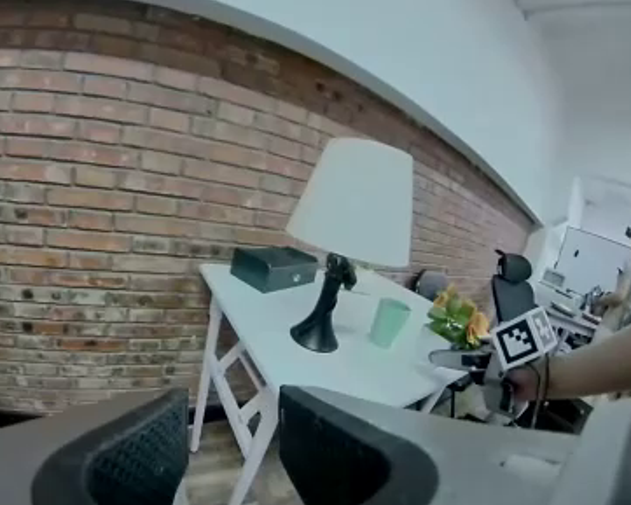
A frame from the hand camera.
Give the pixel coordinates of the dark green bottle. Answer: not visible
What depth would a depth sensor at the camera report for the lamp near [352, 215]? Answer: 15.4 inches
